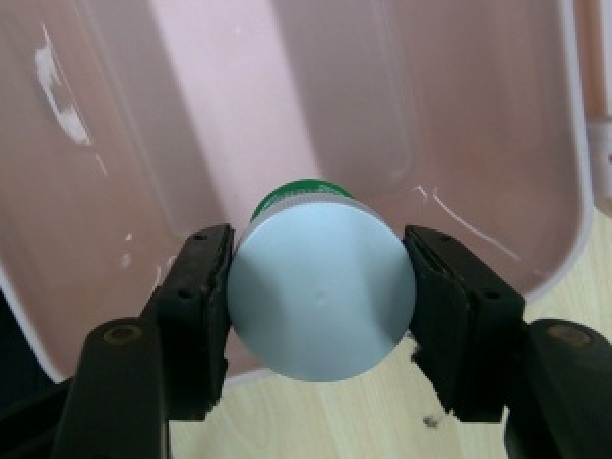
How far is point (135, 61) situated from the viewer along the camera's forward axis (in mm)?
216

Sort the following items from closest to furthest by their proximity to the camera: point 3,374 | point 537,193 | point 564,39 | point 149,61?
1. point 564,39
2. point 537,193
3. point 149,61
4. point 3,374

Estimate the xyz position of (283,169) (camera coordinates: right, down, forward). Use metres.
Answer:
(-0.012, -0.032, 0.237)

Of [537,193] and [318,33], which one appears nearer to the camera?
[537,193]

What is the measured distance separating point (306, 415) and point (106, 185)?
0.615 feet

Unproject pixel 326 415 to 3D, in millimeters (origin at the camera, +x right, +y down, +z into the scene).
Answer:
(13, 121, 287)

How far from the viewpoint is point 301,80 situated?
22.5cm

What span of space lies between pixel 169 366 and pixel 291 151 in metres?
0.177

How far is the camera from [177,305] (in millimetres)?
67

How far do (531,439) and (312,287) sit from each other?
1.52 inches

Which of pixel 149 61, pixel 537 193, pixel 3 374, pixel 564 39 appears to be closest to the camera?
pixel 564 39

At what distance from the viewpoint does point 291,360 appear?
0.258 ft

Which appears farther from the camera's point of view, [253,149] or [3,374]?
[3,374]

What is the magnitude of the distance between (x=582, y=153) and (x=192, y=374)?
4.27 inches

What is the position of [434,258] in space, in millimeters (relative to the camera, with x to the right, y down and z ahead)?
(23, 5, 81)

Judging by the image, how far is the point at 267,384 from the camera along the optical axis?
27.7 centimetres

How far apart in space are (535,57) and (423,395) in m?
0.226

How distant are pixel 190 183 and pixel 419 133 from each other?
12.5 centimetres

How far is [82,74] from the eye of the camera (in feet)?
0.705

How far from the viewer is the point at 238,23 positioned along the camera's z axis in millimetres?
215

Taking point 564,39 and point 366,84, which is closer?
point 564,39

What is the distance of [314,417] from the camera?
28.7 centimetres

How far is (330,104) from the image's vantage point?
0.229m
